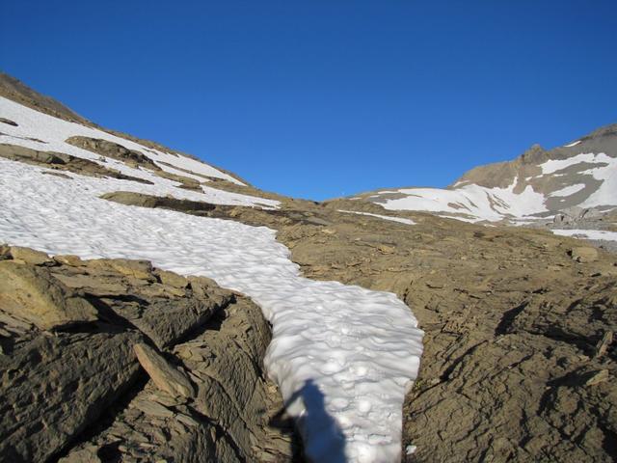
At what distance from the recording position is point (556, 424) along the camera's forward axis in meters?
3.84

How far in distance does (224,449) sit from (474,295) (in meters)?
5.76

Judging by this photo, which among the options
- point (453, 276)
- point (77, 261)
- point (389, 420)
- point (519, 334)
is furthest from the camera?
point (453, 276)

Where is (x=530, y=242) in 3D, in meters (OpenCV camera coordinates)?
(8.14, 0.41, 13.94)

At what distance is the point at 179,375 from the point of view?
14.5ft

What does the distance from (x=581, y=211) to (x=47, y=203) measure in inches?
2373

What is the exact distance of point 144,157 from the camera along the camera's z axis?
104ft

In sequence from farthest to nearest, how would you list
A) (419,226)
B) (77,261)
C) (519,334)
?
(419,226) > (77,261) > (519,334)

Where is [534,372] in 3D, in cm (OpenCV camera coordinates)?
(278, 174, 468)

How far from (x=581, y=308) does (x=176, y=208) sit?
14373mm

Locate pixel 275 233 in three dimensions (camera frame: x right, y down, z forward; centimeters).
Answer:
(-126, 9, 1443)

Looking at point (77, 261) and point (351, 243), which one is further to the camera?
point (351, 243)

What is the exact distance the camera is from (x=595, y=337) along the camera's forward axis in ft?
16.6

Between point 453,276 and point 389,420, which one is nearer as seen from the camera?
point 389,420

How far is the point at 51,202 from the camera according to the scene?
11.8 metres

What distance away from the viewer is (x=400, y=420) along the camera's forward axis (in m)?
4.79

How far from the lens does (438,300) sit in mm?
7914

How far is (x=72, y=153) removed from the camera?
23.4m

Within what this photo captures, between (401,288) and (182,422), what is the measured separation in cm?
614

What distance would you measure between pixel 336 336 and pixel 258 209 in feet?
40.6

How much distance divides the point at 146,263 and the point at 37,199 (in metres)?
6.66

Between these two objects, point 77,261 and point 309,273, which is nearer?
point 77,261

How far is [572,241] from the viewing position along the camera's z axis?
14.4 meters
